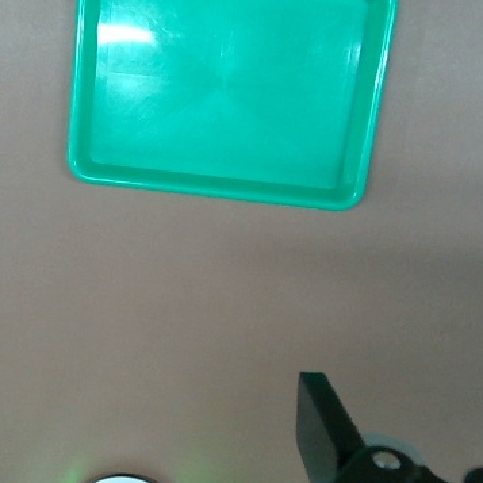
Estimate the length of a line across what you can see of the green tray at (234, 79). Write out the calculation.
Actual size: about 33.9 cm
Edges: (74, 64), (382, 95)
Size in the image = sqrt((382 - 74)^2 + (95 - 64)^2) = 310 px
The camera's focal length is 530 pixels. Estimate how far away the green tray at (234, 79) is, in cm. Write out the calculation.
Depth = focal length * actual size / size in the image = 530 * 33.9 / 310 = 58.0 cm
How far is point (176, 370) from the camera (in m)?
0.671
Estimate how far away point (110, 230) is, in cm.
63.5
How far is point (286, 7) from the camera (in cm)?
57.2
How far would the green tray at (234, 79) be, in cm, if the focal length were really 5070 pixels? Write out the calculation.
Depth = focal length * actual size / size in the image = 5070 * 33.9 / 310 = 554.4 cm
